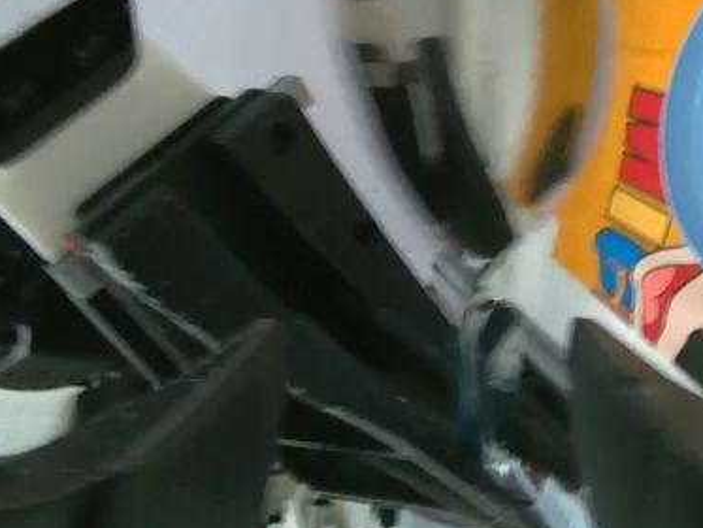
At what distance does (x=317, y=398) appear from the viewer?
0.180 meters

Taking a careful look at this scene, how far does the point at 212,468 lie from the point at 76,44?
0.103m

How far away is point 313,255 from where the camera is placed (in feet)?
0.616

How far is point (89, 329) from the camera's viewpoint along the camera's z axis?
0.289 meters

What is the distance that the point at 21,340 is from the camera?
0.944ft

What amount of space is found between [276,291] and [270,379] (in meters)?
0.060

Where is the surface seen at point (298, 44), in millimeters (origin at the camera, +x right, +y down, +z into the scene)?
(-58, -249, 838)

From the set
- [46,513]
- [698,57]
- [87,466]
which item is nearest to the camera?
[46,513]

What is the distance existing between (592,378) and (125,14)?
122 mm

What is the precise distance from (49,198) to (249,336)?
0.083m

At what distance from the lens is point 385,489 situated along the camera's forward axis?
204 mm

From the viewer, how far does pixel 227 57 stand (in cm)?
82.9

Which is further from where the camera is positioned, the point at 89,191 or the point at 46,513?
the point at 89,191

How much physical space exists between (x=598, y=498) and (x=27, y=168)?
14.7 cm

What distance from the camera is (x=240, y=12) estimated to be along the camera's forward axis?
2.671ft

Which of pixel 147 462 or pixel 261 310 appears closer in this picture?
pixel 147 462

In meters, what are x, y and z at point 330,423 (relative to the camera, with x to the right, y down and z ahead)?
(-0.005, 0.042, 0.198)

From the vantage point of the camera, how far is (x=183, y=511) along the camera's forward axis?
0.284 feet

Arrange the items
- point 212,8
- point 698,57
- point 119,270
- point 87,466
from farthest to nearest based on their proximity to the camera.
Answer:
point 212,8 → point 698,57 → point 119,270 → point 87,466

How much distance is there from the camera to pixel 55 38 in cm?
15.2

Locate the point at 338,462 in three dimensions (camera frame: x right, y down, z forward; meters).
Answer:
(-0.003, 0.055, 0.211)

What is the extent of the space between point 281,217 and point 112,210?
0.039 meters
